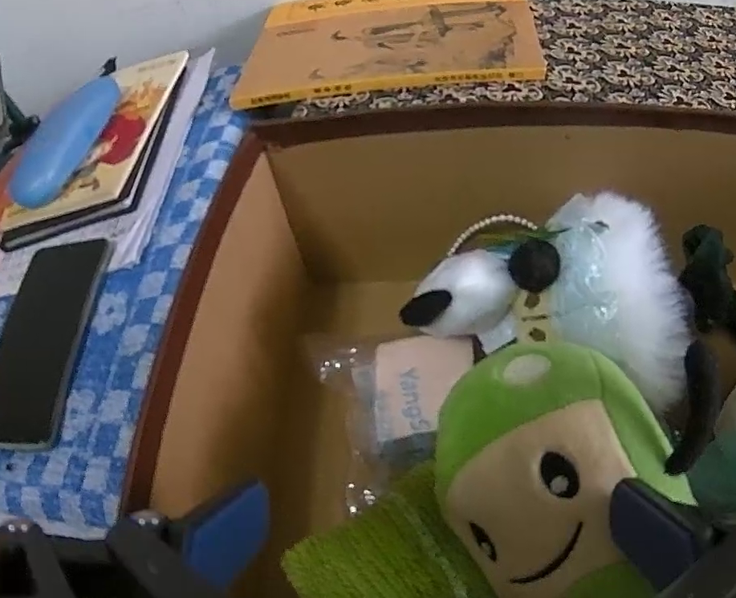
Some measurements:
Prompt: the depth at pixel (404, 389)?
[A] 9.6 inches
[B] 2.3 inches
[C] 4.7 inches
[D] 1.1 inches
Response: A

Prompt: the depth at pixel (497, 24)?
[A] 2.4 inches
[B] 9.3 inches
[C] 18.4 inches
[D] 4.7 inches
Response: C

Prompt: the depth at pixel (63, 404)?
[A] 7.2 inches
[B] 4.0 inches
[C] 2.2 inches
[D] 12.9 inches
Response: D

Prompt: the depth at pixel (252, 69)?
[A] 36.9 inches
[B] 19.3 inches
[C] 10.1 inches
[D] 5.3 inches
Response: B

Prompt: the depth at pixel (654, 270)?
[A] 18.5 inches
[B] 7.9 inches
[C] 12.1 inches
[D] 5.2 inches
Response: B

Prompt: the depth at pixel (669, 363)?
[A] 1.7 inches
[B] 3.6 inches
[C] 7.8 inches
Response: C

